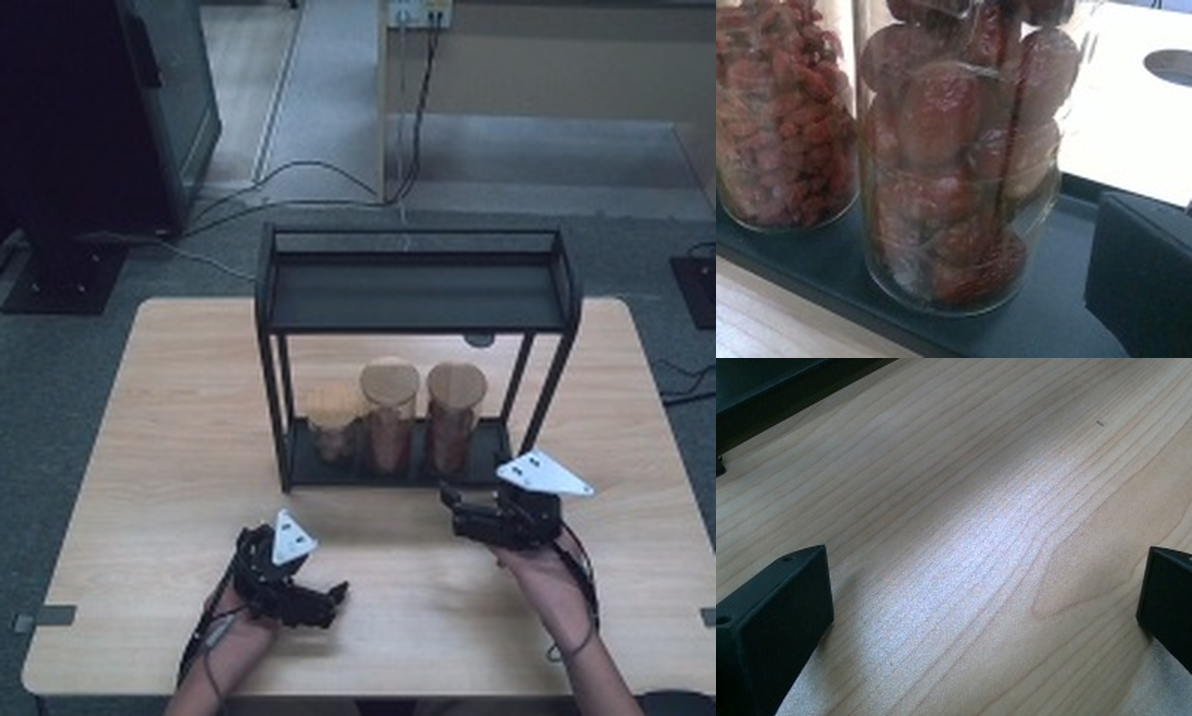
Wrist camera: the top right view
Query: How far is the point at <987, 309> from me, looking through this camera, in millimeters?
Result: 188
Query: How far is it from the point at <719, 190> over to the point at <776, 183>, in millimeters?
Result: 33
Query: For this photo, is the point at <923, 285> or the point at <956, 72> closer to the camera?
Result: point at <956, 72>
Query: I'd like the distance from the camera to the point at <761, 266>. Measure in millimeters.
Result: 196
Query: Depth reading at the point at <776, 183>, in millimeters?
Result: 190
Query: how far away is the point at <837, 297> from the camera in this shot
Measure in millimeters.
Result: 187
